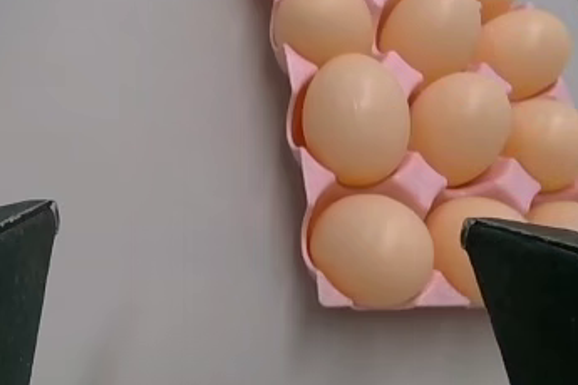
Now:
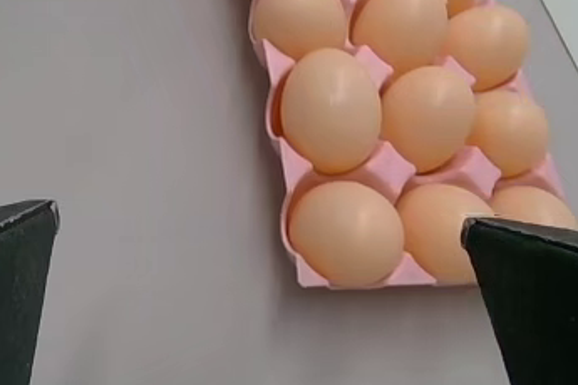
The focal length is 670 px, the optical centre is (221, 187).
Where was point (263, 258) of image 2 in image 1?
[283, 276]
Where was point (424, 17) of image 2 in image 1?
[456, 22]
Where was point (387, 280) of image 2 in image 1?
[416, 300]
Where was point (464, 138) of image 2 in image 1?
[500, 149]
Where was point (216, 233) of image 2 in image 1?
[233, 248]
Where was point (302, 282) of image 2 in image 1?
[323, 301]
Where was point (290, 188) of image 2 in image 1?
[311, 201]
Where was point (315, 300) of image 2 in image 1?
[339, 321]
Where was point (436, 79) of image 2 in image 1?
[469, 86]
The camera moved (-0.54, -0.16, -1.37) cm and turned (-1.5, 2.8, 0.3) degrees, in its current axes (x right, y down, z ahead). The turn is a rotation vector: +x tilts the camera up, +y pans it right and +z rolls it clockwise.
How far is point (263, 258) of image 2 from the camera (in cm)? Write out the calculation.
In image 1: (283, 276)
Lens distortion: small
Without the rotation = (283, 276) rotated by (1.5, -2.8, -0.3) degrees = (250, 258)
Disparity in x = 250 − 263 = -13 px
Pixels from centre = 250 − 221 = 29 px
Depth = (focal length × move right − pixels from centre × move ahead) / disparity = (670 × (-0.54) − 29 × (-1.37)) / (-13) = (-361.8 − (-39.73)) / (-13) = -322.07 / (-13) = 24.8 cm
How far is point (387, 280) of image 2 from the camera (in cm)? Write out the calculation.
In image 1: (416, 300)
Lens distortion: small
Without the rotation = (416, 300) rotated by (1.5, -2.8, -0.3) degrees = (381, 280)
Disparity in x = 381 − 387 = -6 px, too small to triangulate
Estimated depth ≈ 23.4 cm
